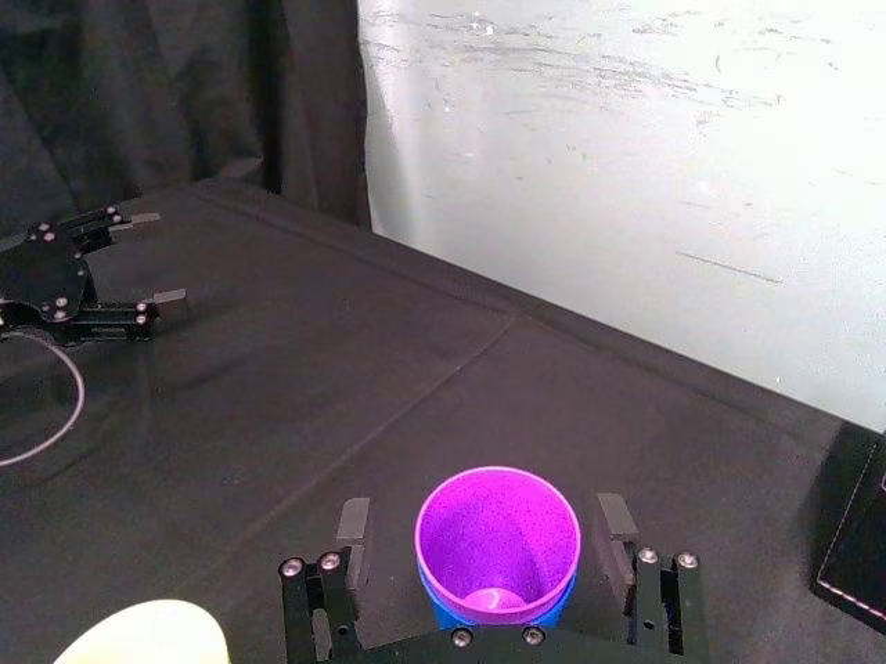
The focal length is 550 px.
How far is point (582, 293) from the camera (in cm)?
82.2
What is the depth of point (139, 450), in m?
0.378
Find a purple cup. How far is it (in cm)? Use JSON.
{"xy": [496, 531], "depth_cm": 25.8}
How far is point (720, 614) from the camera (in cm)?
27.4
